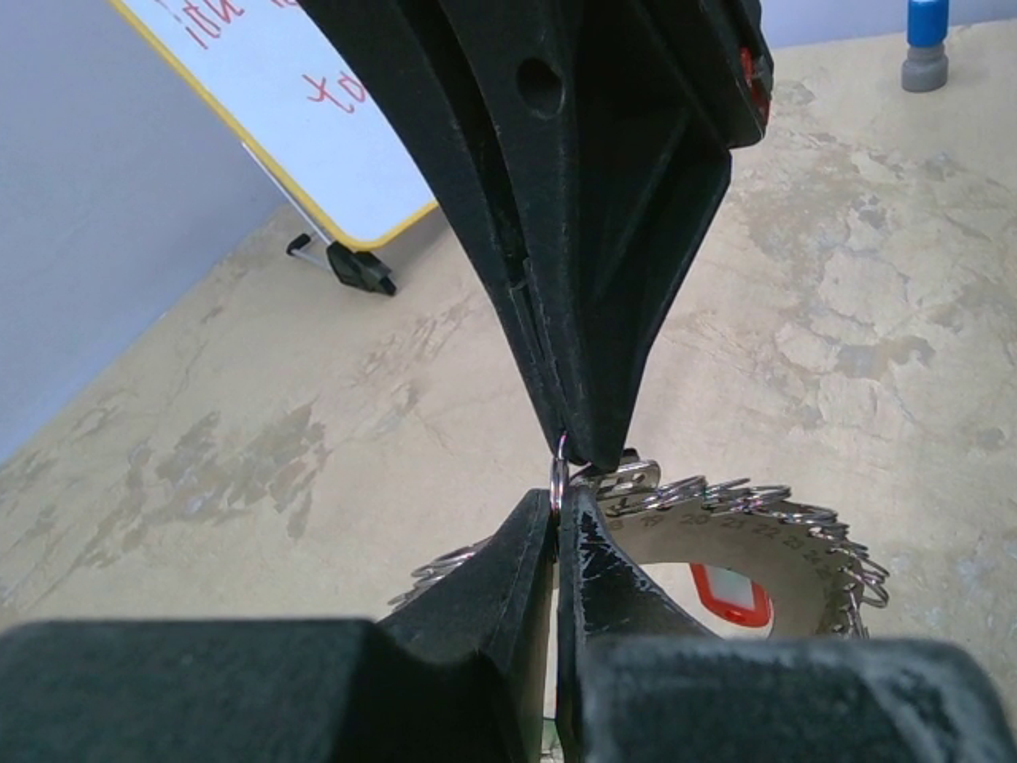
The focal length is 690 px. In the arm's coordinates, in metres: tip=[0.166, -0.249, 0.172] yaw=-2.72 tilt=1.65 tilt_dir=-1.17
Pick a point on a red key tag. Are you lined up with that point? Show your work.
Red key tag: at (731, 593)
Spot straight below the gripper: (701, 754)
Error right in the image ≈ 0.028 m
Error up in the image ≈ 0.011 m
Image right, in the arm's axes = (cos(yaw), sin(yaw)) = (cos(-2.72), sin(-2.72)) = (-0.912, -0.409)
Image up, in the arm's axes = (-sin(yaw), cos(yaw)) = (0.409, -0.912)
Move = error right * image right + error up * image up = 0.028 * (-0.912, -0.409) + 0.011 * (0.409, -0.912) = (-0.021, -0.021) m
Goal = tip + move = (0.166, -0.249) + (-0.021, -0.021) = (0.145, -0.270) m
Length of the move = sqrt((-0.021)^2 + (-0.021)^2) = 0.030 m
Lined up (within 0.02 m)? 0.030 >= 0.02, so no
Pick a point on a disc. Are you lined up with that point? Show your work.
Disc: at (779, 541)
Spot straight below the gripper: (701, 754)
Error right in the image ≈ 0.043 m
Error up in the image ≈ 0.011 m
Image right, in the arm's axes = (cos(yaw), sin(yaw)) = (cos(-2.72), sin(-2.72)) = (-0.912, -0.409)
Image up, in the arm's axes = (-sin(yaw), cos(yaw)) = (0.409, -0.912)
Move = error right * image right + error up * image up = 0.043 * (-0.912, -0.409) + 0.011 * (0.409, -0.912) = (-0.035, -0.028) m
Goal = tip + move = (0.166, -0.249) + (-0.035, -0.028) = (0.131, -0.277) m
Length of the move = sqrt((-0.035)^2 + (-0.028)^2) = 0.045 m
Lined up (within 0.02 m)? 0.045 >= 0.02, so no
